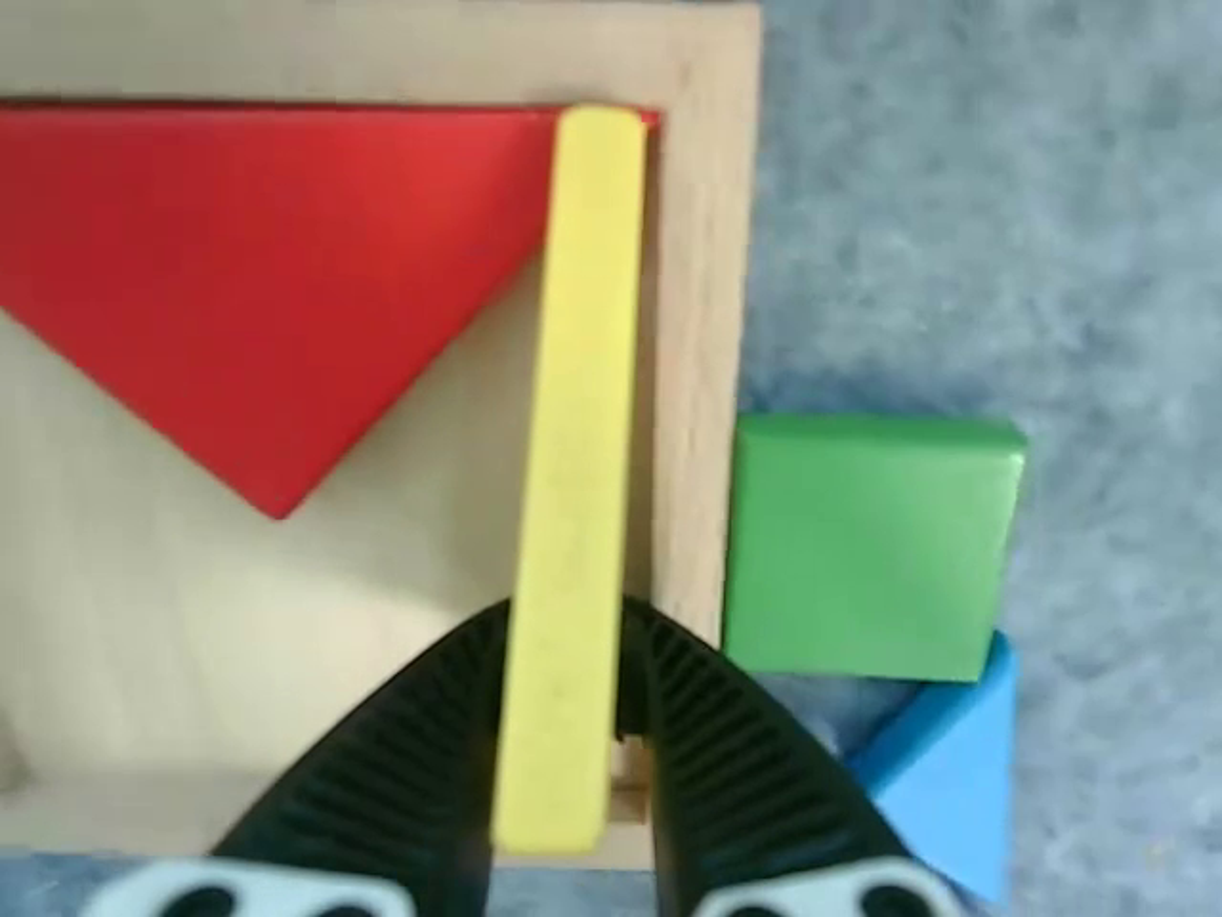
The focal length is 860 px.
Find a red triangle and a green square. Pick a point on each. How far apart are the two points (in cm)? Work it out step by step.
Red triangle: at (252, 272), depth ≈ 9.6 cm
Green square: at (867, 520), depth ≈ 10.6 cm
Difference in the image plane ≈ 7.6 cm
Depth difference = 10.6 - 9.6 = 1.0 cm
Distance = sqrt(difference in the image plane^2 + depth difference^2) = sqrt(7.6^2 + 1.0^2) = 7.7 cm
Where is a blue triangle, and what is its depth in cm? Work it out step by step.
Position in the image: (936, 768)
Edge pixels: (850, 761), (1008, 768)
Apparent span = sqrt((1008 - 850)^2 + (768 - 761)^2) = 158 px
Real span ≈ 2.2 cm
Distance from the camera = focal length * real span / apparent span = 860 * 2.2 / 158 = 12.0 cm
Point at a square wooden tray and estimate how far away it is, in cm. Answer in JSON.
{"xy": [188, 635], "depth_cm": 12.5}
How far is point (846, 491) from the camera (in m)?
0.104
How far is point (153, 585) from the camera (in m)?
0.122
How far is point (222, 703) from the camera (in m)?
0.130
